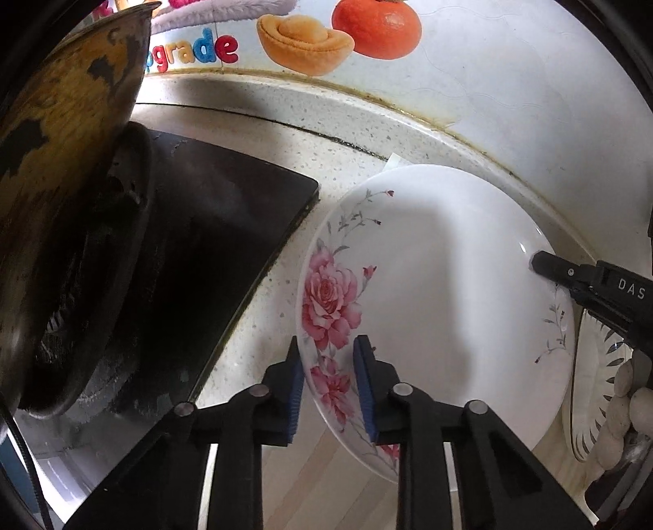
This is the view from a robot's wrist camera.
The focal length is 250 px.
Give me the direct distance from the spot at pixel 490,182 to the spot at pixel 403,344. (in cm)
about 17.0 centimetres
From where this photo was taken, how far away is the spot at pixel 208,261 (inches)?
about 6.5 inches
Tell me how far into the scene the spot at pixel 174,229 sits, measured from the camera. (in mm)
about 167 millimetres
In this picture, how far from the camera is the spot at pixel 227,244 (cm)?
about 17.1 centimetres
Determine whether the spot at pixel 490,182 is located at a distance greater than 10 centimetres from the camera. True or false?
true
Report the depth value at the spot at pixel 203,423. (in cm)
about 6.3 centimetres
